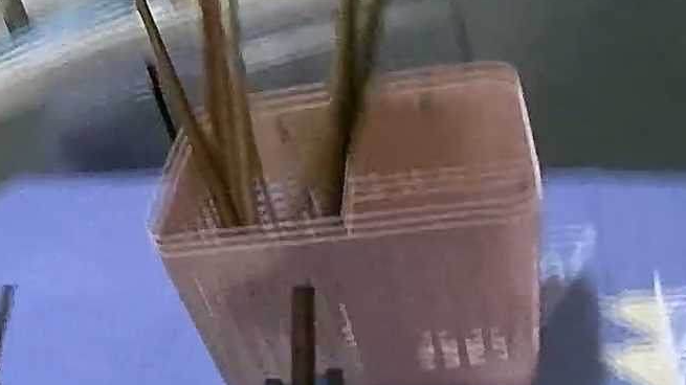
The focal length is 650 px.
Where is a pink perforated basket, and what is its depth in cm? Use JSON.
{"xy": [427, 273], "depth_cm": 25.5}
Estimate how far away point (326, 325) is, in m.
0.282
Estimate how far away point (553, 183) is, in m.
0.424
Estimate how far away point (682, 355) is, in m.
0.269
